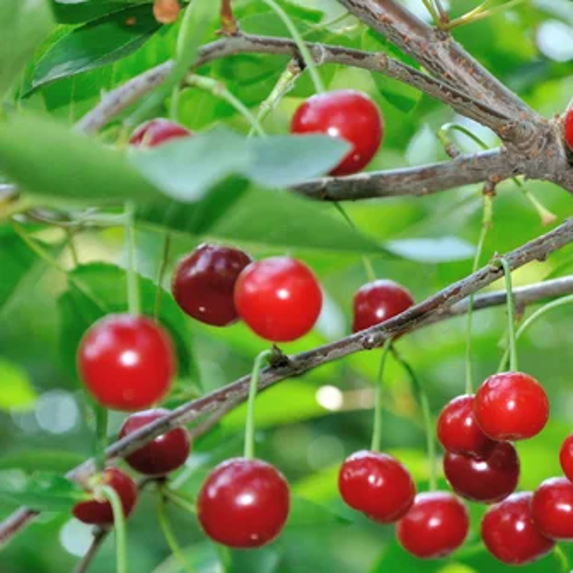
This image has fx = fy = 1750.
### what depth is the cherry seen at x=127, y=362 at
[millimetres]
344 millimetres

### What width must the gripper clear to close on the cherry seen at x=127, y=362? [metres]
0.019 metres

